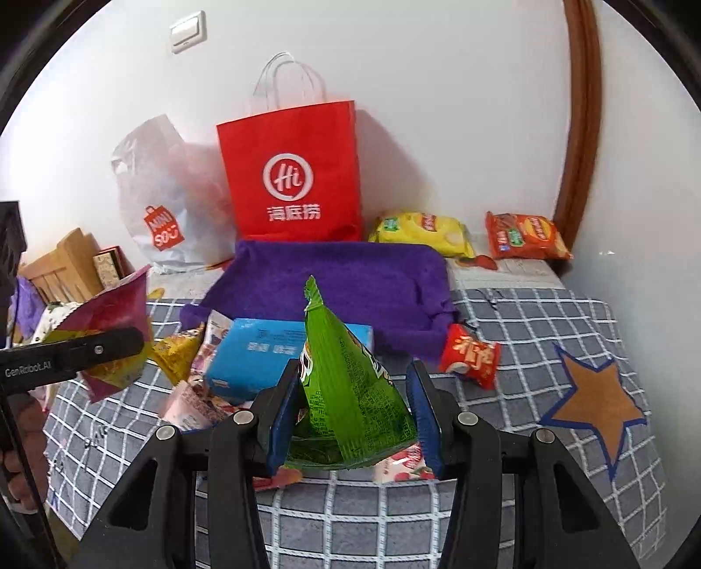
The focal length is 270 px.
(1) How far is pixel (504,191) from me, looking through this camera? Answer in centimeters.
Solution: Roughly 48.2 centimeters.
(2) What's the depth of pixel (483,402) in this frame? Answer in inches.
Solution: 9.5 inches from the camera.
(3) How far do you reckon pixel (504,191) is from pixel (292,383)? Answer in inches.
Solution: It comes to 22.6 inches.
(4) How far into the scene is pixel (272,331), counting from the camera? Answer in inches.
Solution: Depth: 10.3 inches.
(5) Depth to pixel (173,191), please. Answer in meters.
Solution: 0.369 meters from the camera.
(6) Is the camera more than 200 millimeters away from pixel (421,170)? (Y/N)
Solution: Y
